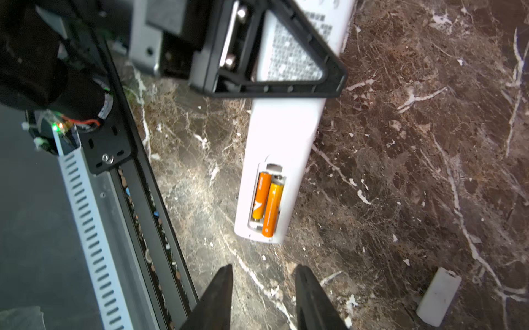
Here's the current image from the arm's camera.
State the lateral offset of the battery cover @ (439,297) with respect to the gripper tips. 0.203 metres right.
How far forward of the tool tip is the battery cover, along the tool axis? 0.064 metres.
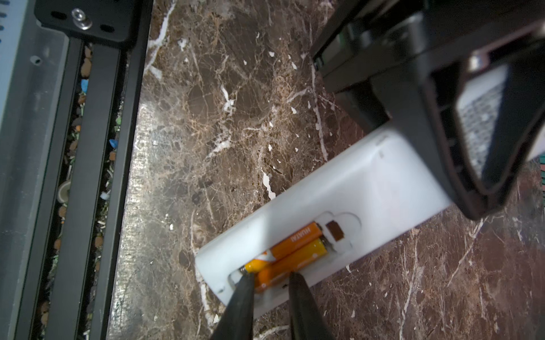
State the lateral offset of the black rail @ (97,176) with respect to the gripper tips. 0.154 metres left.
How far forward of the tool tip is the black rail @ (97,176), along the tool axis? 0.094 metres.
